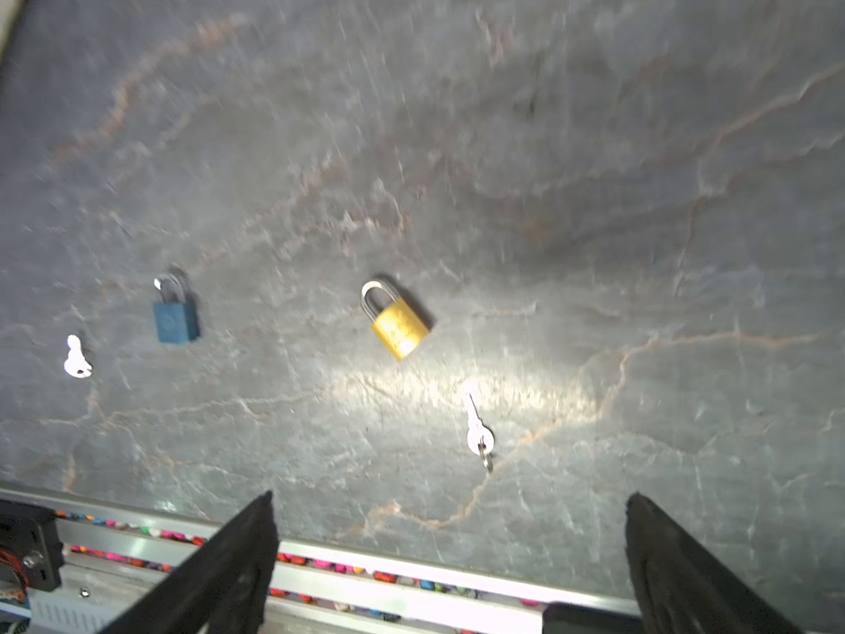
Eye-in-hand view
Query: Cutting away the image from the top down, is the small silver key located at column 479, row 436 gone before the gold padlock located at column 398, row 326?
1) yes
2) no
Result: 2)
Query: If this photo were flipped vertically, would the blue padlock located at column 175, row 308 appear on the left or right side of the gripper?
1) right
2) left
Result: 2)
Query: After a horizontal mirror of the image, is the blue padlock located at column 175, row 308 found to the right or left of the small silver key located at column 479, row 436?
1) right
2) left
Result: 1)
